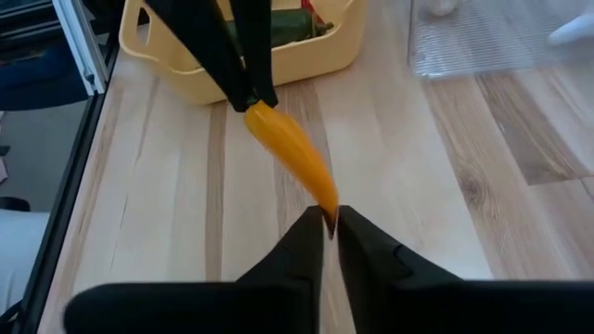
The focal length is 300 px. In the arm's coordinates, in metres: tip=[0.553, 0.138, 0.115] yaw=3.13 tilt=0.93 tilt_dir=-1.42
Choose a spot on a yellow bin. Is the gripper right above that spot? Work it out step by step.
Yellow bin: pixel (308, 58)
Going straight down, the gripper lands at: (350, 281)
Offset right in the picture ≈ -0.017 m
Offset up in the picture ≈ 0.171 m
Picture right, in the arm's axes = (cos(yaw), sin(yaw)) = (cos(3.13), sin(3.13)) = (-1.000, 0.012)
Picture up, in the arm's axes = (-sin(yaw), cos(yaw)) = (-0.012, -1.000)
Move = offset right × picture right + offset up × picture up = -0.017 × (-1.000, 0.012) + 0.171 × (-0.012, -1.000) = (0.015, -0.171) m
New position = tip + move = (0.553, 0.138) + (0.015, -0.171) = (0.568, -0.033) m
Length of the move = √(0.015² + (-0.171)²) = 0.172 m
Lined up (within 0.02 m)? 0.172 ≥ 0.02, so no
